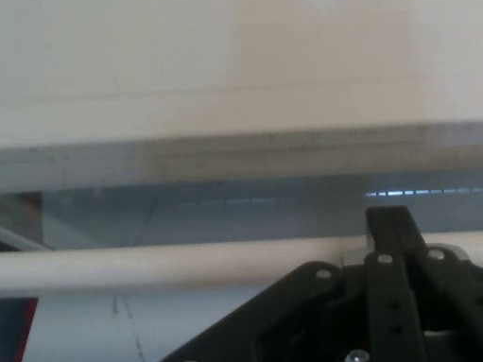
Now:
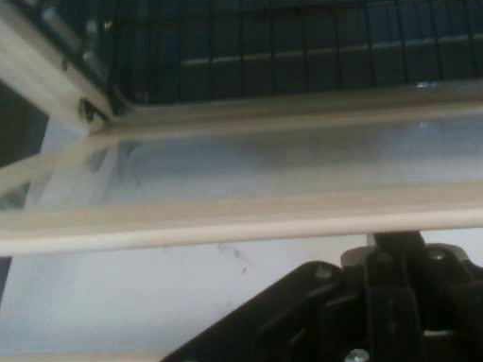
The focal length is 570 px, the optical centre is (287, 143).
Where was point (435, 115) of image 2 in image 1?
hidden
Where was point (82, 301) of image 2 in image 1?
out of view
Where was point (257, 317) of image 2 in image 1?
on the gripper
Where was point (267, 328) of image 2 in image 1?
on the gripper
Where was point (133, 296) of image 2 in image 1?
out of view
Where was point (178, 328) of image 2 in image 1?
out of view
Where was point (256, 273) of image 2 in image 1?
out of view
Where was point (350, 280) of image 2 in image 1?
on the gripper
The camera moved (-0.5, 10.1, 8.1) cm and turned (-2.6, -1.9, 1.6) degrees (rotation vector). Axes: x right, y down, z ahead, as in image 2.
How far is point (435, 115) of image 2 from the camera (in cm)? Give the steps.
Match in image 1: hidden, so can't triangulate
Estimated depth ≈ 43.0 cm
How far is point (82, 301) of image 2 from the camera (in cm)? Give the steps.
Match in image 1: out of view, so can't triangulate
Estimated depth ≈ 41.2 cm
